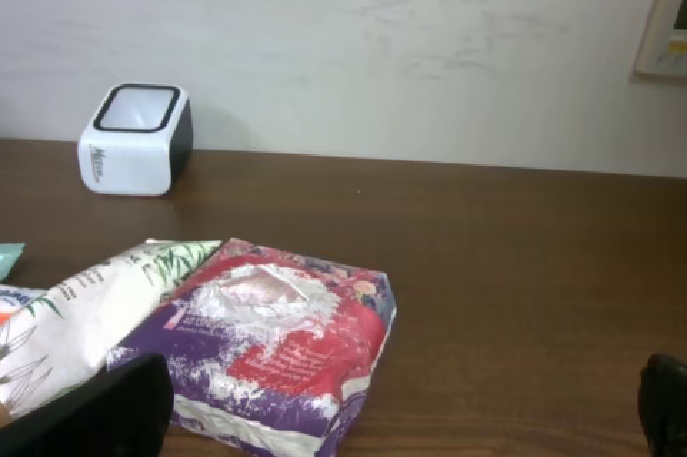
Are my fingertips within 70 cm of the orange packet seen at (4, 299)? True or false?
True.
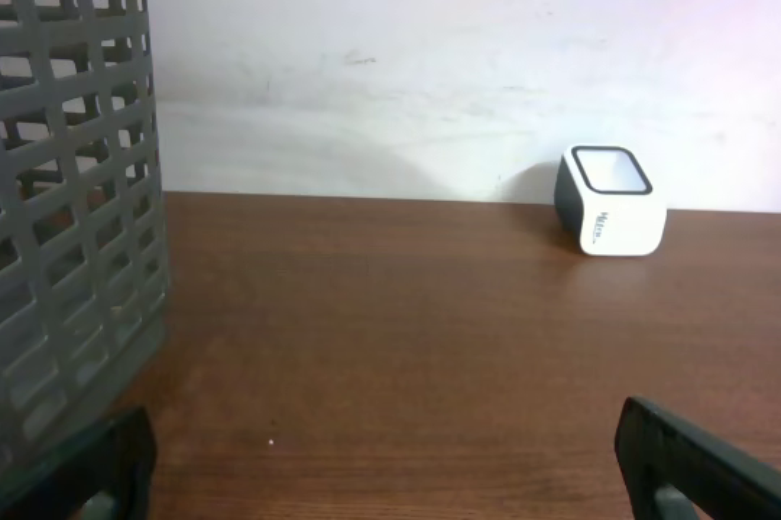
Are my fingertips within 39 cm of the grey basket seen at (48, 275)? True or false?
True.
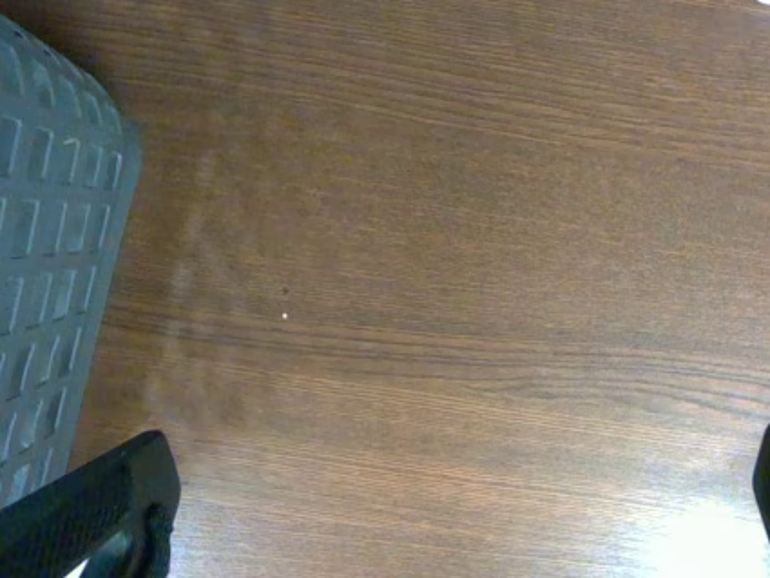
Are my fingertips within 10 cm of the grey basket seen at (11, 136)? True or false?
False.
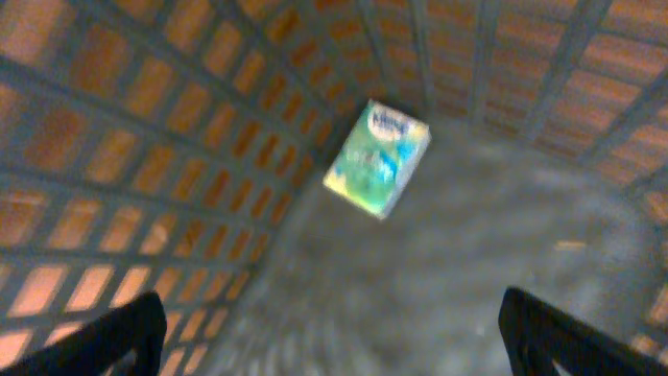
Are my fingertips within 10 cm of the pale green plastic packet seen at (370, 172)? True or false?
False.
